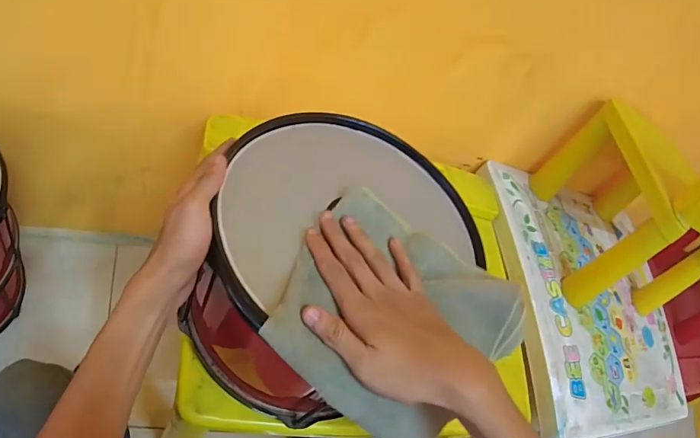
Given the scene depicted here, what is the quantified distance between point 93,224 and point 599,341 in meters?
0.99

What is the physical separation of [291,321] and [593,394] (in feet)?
1.89

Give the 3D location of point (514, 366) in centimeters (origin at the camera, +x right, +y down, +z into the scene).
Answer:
(25.5, 20.6, 65.0)

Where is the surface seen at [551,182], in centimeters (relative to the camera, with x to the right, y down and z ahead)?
(40.0, -8.3, 86.4)

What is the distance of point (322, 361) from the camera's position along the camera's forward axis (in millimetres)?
316

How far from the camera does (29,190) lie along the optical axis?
2.446ft

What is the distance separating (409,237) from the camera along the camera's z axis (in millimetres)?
416

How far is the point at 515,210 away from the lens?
79.6cm

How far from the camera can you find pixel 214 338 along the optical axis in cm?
45.6

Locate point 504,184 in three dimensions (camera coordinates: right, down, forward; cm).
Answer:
(28.3, -7.0, 82.3)

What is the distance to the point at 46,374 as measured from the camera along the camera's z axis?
30.6cm

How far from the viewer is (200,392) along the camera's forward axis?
0.44 metres

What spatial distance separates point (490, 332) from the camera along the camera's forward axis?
377 millimetres

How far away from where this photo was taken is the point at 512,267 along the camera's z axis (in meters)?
0.75
